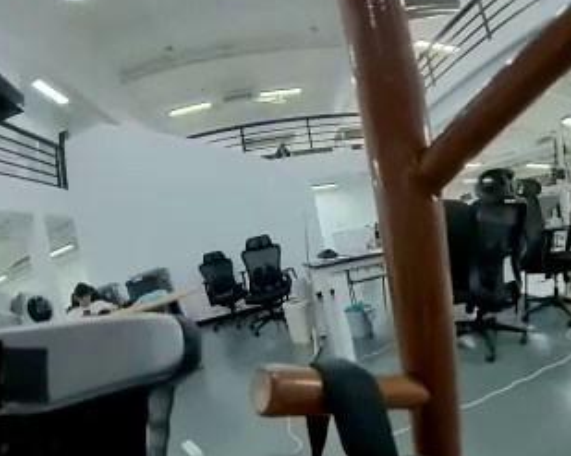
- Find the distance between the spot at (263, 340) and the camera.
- 3.22 meters
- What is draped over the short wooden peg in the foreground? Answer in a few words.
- A dark strap
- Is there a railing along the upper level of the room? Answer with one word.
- Yes
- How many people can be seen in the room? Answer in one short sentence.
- One person can be seen.
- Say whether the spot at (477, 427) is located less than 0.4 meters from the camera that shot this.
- nope
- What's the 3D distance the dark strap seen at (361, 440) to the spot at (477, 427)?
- 1.36 meters
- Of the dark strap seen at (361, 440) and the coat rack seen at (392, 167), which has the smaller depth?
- the dark strap
